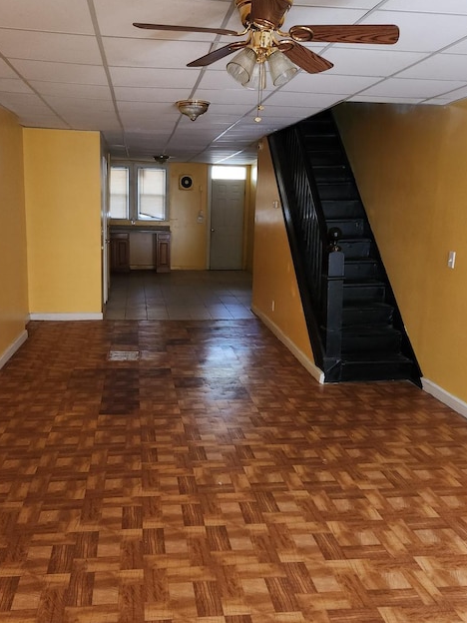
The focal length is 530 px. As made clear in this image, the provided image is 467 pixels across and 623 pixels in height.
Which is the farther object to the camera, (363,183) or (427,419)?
(363,183)

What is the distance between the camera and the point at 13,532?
242cm

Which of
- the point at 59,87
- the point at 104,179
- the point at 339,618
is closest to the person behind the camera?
the point at 339,618

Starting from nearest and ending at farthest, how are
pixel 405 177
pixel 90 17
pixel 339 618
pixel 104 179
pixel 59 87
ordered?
pixel 339 618 < pixel 90 17 < pixel 59 87 < pixel 405 177 < pixel 104 179

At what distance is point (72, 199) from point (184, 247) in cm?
529

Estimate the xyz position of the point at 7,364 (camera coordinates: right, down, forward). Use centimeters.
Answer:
(-212, 50, 490)

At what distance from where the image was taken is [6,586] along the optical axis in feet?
6.80

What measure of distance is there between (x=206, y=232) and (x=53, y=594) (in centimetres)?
1023

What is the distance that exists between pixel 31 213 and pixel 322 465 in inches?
196

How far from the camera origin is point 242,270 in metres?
12.2

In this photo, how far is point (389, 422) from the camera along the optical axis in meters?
3.89

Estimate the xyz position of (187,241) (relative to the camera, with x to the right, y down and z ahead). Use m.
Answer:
(-1.04, -1.56, 11.80)

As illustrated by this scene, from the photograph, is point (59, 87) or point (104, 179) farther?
point (104, 179)

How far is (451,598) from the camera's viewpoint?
2150 millimetres

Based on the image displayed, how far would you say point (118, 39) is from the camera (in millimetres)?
2738

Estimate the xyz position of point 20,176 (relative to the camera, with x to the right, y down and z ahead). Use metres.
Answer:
(-2.49, -1.58, 6.13)

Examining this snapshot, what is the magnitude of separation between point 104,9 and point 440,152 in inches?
119

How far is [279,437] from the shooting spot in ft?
11.7

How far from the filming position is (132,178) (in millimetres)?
11253

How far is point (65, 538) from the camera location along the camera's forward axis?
2.39 m

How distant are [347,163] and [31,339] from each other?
4.19m

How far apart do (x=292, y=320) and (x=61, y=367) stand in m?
2.39

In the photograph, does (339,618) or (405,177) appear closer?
(339,618)
